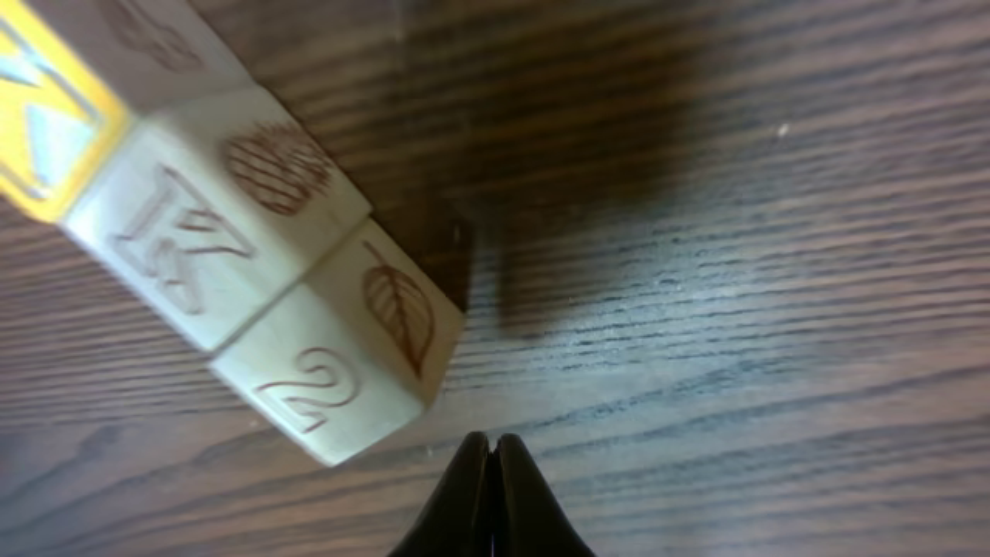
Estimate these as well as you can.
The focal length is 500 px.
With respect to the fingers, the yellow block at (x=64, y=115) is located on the left.
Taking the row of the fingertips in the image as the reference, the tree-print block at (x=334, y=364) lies above it.
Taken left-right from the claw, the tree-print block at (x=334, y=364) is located 1.0 in left.
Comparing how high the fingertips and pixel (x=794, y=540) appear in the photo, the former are higher.
